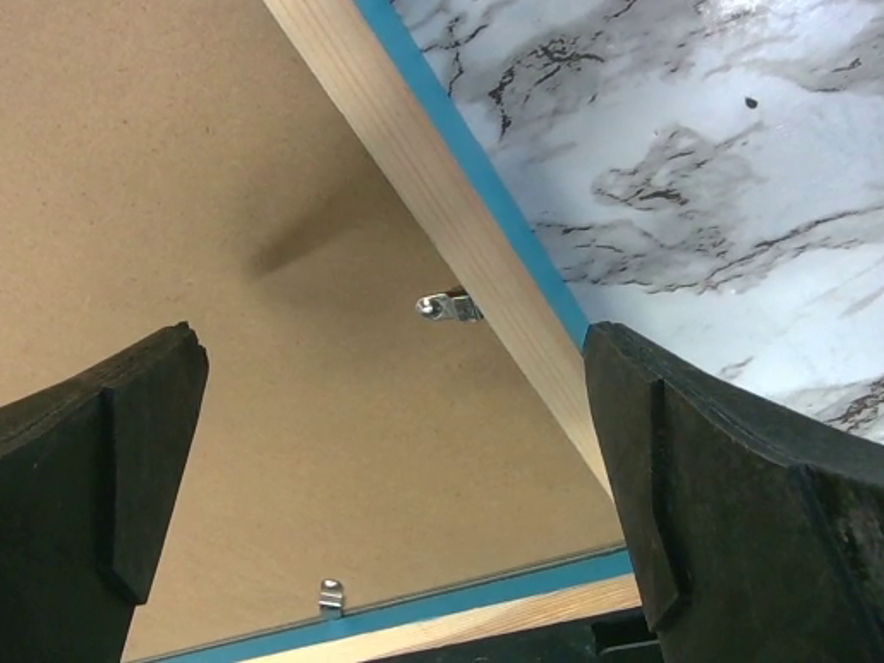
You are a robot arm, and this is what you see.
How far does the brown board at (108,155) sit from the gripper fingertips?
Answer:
80 mm
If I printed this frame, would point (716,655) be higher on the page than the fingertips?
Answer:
no
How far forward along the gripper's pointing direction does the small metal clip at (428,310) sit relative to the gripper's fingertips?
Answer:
15 mm
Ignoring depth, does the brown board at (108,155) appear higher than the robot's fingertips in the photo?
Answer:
yes
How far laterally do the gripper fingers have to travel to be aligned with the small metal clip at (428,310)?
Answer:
right: 8 mm
